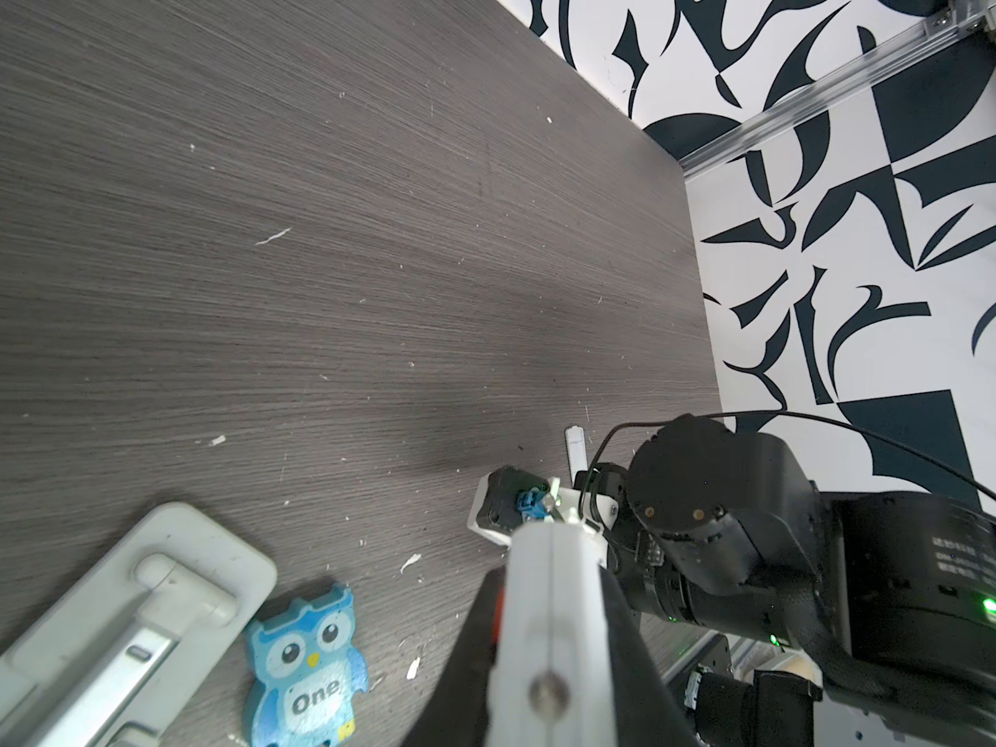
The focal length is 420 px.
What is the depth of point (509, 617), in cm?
6.1
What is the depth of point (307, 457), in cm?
24.9
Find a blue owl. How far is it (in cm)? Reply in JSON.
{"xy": [308, 665], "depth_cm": 21.5}
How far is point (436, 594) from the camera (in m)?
0.29
